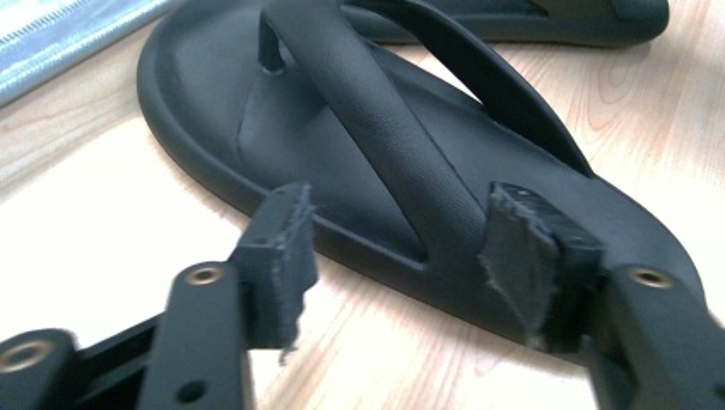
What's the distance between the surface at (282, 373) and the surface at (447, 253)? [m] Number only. 0.077
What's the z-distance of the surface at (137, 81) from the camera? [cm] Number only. 16.9
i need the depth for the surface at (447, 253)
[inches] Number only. 5.4
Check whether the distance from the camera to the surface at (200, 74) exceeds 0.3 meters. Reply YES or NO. NO
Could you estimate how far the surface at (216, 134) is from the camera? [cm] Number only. 16.1
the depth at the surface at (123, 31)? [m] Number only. 0.191
